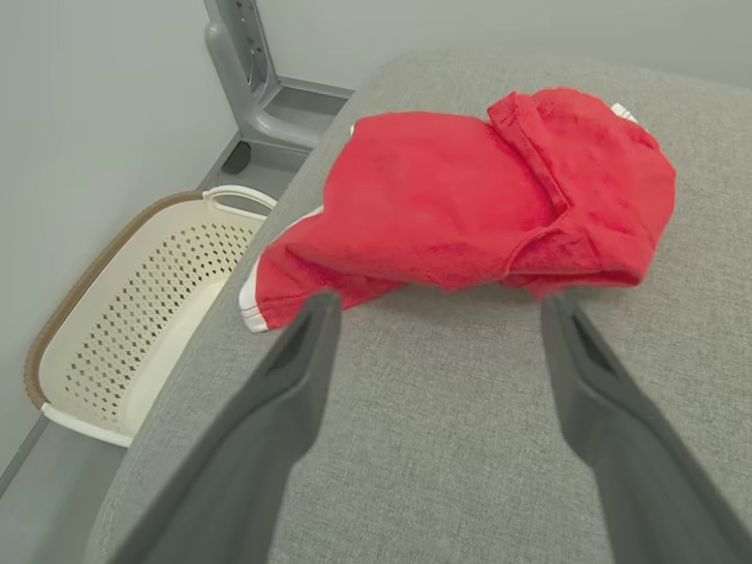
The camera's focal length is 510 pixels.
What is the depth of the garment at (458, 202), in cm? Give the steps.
Real span ≈ 21.0 cm
Opposite edges: (295, 222), (674, 177)
Span in pixels = sqrt((674 - 295)^2 + (222 - 177)^2) = 382 px
Depth = focal length * real span / span in pixels = 510 * 21.0 / 382 = 28.0 cm
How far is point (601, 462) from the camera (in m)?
0.078
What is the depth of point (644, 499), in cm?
6.5
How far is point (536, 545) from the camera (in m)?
0.221
